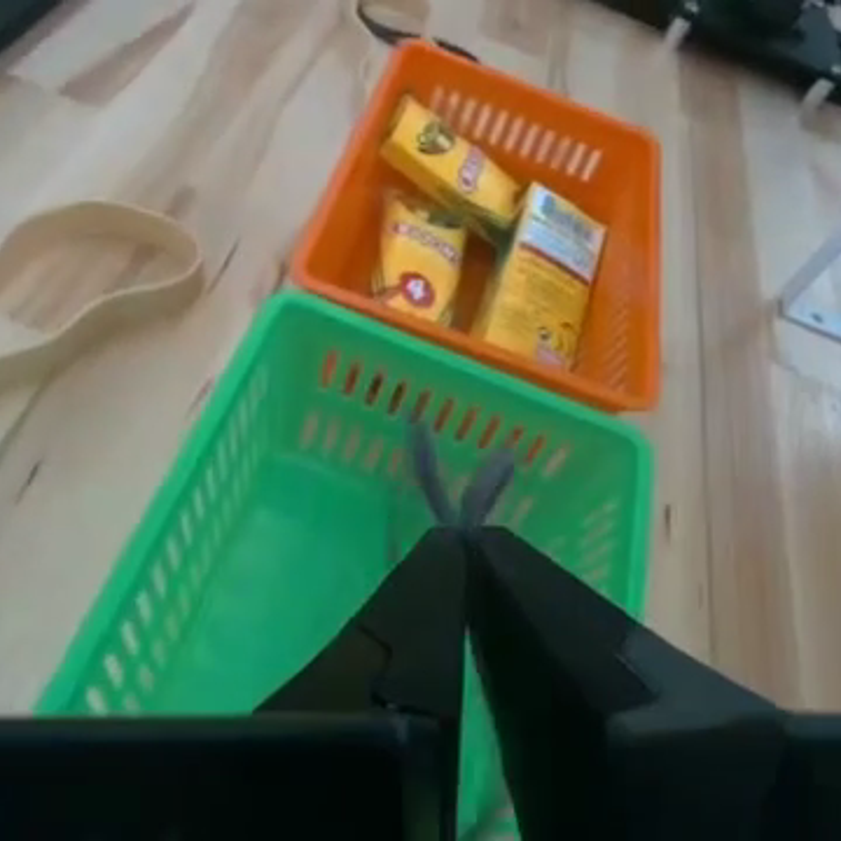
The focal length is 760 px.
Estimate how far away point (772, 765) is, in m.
0.036
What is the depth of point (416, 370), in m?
0.211
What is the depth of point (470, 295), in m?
0.292
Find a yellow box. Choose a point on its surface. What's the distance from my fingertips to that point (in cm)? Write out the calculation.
Where the fingertips would meet: pixel (476, 559), depth ~ 11.0 cm
Yellow box: pixel (529, 323), depth ~ 27.3 cm
Forward = object depth - fingertip depth = 27.3 - 11.0 = 16.3 cm
Right of the fingertips ~ 3.4 cm
Down from the fingertips ~ -5.7 cm
Distance = sqrt(forward**2 + right**2 + down**2) = sqrt(16.3**2 + 3.4**2 + (-5.7)**2) = 17.6 cm
